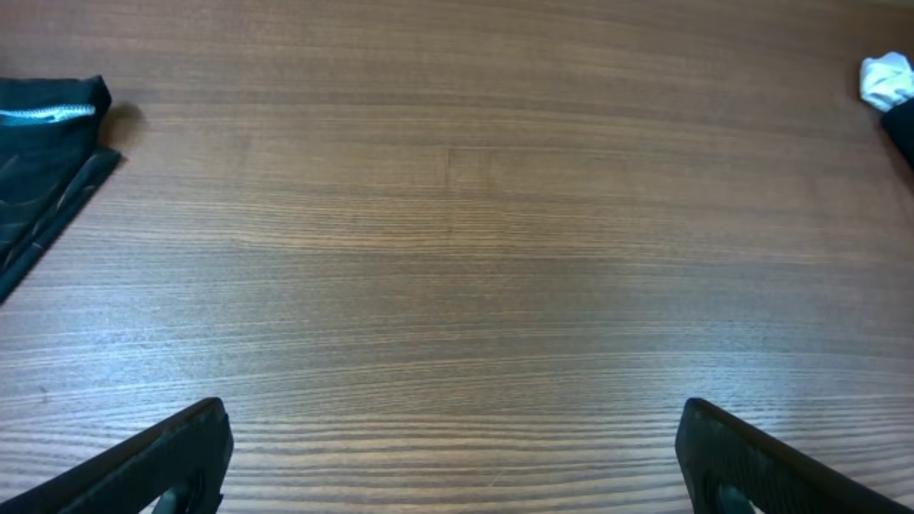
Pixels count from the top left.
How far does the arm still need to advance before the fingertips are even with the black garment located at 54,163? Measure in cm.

24.0

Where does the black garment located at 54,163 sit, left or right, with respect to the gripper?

left

